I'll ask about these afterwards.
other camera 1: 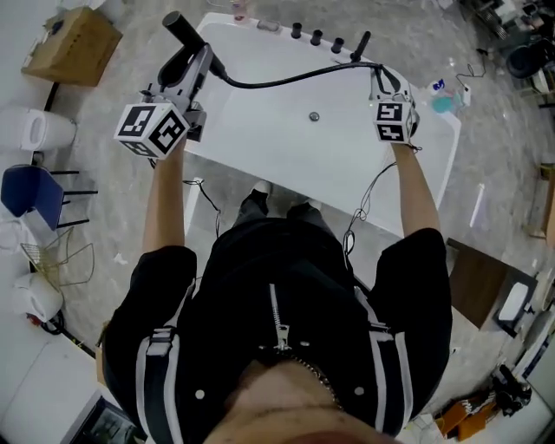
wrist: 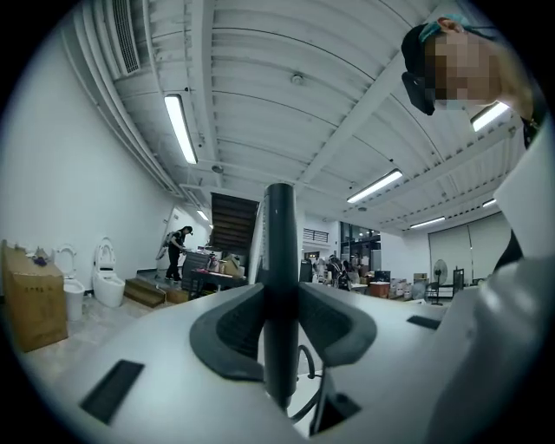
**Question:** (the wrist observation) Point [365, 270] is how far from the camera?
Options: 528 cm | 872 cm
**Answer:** 528 cm

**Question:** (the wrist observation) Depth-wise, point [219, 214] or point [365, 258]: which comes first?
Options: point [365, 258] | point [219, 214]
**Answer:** point [219, 214]

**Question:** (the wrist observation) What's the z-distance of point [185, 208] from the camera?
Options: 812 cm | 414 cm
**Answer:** 414 cm

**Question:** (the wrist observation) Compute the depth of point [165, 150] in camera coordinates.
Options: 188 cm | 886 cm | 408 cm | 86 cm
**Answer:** 188 cm

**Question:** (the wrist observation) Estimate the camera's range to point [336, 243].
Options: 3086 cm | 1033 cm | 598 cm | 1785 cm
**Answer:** 598 cm

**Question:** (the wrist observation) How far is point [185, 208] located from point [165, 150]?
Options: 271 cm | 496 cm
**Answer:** 271 cm

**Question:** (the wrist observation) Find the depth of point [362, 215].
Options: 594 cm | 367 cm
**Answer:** 367 cm

